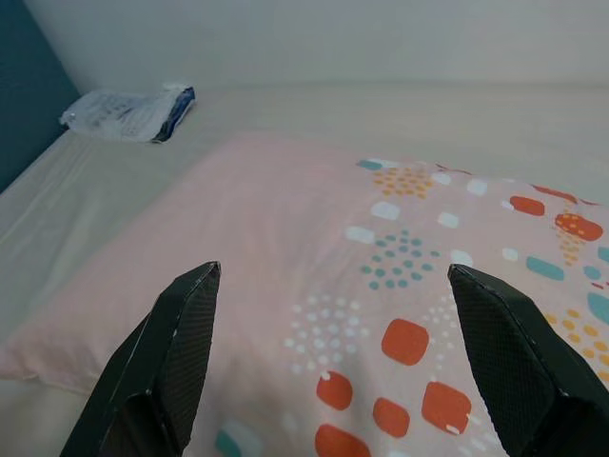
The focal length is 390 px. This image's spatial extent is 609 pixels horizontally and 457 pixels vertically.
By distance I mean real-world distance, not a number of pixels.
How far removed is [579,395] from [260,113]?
0.81 m

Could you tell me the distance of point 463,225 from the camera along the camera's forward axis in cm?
32.5

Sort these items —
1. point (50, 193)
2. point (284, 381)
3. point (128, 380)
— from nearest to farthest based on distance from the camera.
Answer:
point (128, 380) < point (284, 381) < point (50, 193)

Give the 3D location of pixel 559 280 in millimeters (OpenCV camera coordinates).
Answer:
(189, 41, 289)

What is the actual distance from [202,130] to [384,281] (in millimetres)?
643

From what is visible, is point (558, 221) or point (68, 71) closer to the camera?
point (558, 221)

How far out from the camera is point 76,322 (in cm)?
34.5

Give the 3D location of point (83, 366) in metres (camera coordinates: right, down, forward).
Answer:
(-0.194, 0.124, 0.342)

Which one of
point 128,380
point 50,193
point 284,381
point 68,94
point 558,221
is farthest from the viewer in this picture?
point 68,94

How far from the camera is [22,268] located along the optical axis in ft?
2.06

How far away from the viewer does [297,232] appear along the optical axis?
1.112 ft

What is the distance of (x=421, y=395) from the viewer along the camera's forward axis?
245 millimetres

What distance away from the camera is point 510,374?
80mm

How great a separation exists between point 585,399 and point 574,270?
0.28m

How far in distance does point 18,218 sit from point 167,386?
83.2cm

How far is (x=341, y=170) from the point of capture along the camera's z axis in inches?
15.25

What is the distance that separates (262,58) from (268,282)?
2.198ft

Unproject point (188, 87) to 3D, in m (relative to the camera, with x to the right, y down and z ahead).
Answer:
(-0.275, -0.327, 0.924)

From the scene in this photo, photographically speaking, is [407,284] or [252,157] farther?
[252,157]

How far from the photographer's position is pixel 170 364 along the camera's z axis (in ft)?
0.24

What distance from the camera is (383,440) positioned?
9.33 inches

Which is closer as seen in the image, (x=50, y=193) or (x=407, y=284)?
(x=407, y=284)

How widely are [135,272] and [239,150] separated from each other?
175 millimetres
